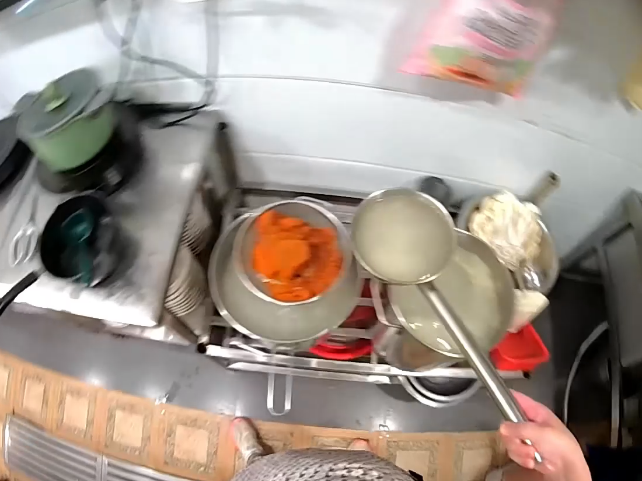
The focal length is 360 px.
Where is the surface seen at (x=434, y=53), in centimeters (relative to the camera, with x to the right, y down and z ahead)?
(21.7, -37.7, 61.8)

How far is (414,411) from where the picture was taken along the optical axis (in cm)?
134.9

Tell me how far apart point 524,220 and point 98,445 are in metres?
1.862

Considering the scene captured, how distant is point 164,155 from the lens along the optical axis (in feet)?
2.837

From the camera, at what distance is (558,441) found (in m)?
0.294

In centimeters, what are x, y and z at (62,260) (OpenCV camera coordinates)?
(-61.2, 2.8, 68.9)

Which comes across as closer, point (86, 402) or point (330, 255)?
point (330, 255)

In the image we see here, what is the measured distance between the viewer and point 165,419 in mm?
1228

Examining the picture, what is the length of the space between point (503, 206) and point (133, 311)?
3.542ft

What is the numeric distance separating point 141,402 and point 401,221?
1.344 metres

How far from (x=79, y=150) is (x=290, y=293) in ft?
2.053

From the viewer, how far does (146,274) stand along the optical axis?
700mm

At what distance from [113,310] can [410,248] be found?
0.597 meters

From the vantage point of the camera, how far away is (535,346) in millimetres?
913

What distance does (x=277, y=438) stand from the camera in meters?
1.249

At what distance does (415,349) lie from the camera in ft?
4.388

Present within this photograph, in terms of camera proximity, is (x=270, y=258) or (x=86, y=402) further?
(x=86, y=402)

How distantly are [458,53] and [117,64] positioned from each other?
789 millimetres

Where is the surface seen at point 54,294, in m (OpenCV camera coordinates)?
(-0.631, 0.107, 0.669)

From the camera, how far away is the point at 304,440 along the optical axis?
49.08 inches
